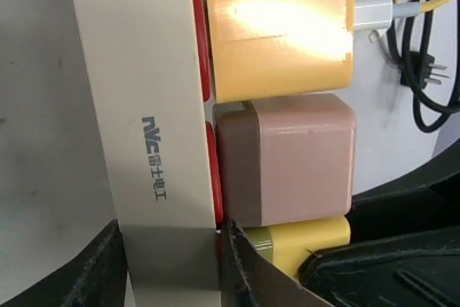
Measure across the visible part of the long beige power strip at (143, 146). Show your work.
Real size ≈ 2.8 cm
Edge pixels: (104, 154), (205, 135)
Size in the image = √((205 − 104)² + (154 − 135)²) = 103 px
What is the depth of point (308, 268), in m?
0.161
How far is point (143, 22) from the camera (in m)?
0.111
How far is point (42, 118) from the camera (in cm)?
16.3
